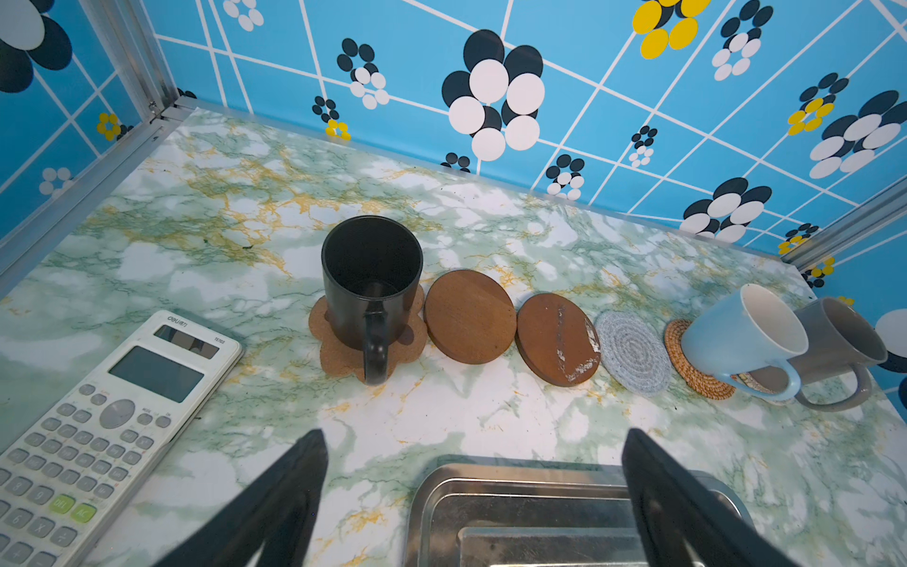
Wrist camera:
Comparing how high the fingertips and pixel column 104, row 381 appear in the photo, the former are lower.
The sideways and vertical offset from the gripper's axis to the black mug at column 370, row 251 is 95 millimeters left and 39 millimeters down.
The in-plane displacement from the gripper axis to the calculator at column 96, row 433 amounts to 260 millimeters left and 111 millimeters down.
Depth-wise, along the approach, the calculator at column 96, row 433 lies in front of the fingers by 90 millimeters.
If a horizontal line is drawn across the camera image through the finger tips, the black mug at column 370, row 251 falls above it.
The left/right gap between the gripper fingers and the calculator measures 260 millimeters left.
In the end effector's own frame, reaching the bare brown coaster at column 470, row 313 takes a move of 1 millimeter right, 124 millimeters down and 241 millimeters forward.
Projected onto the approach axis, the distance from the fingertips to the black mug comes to 217 millimeters.
